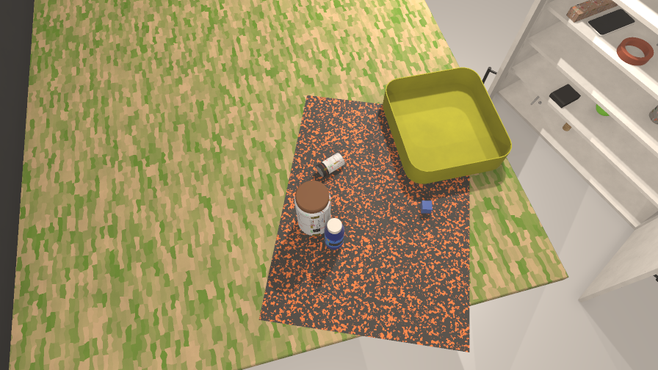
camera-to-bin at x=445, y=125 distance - 107.7 centimeters
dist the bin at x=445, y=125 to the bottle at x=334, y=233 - 43.7 centimeters
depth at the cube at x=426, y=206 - 95.6 centimeters
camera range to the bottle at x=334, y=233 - 86.1 centimeters
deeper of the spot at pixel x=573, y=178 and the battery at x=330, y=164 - the spot at pixel x=573, y=178
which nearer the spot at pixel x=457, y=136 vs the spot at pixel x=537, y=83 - the spot at pixel x=457, y=136
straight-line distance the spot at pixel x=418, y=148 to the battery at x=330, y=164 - 22.8 centimeters
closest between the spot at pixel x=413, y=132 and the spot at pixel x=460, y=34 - the spot at pixel x=413, y=132
